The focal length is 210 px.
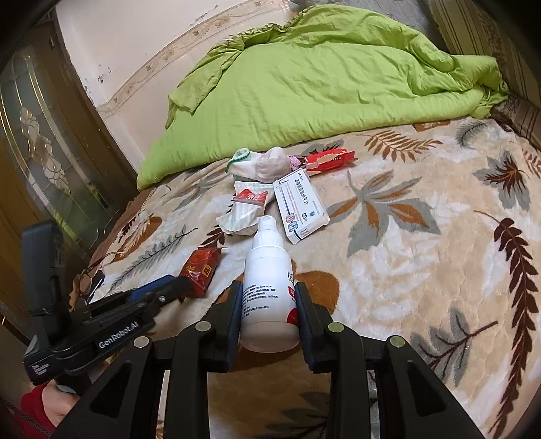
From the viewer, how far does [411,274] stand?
5.82 inches

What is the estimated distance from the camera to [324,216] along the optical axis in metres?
0.219

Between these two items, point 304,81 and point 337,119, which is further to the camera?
point 304,81

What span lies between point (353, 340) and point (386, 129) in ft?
1.519

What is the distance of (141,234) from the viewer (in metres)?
0.410

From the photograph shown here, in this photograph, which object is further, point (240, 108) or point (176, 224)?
point (240, 108)

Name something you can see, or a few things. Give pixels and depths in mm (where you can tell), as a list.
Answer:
- white spray bottle (267,270): 118 mm
- red wrapper (330,159): 282 mm
- red sleeve (36,402)

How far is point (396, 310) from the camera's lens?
0.434 ft

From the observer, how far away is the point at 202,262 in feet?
0.750

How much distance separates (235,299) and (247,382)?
92 millimetres

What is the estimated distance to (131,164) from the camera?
0.972 meters

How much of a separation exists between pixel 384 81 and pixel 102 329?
69.6 cm

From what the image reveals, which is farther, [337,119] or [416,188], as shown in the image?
[337,119]

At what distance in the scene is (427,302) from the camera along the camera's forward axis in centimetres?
12.3

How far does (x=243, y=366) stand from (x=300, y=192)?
211 millimetres

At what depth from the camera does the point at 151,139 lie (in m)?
0.951

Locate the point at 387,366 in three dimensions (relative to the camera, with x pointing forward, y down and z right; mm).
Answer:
(56, 50, 45)

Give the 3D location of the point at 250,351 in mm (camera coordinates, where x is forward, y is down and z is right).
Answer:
(155, 100, -14)
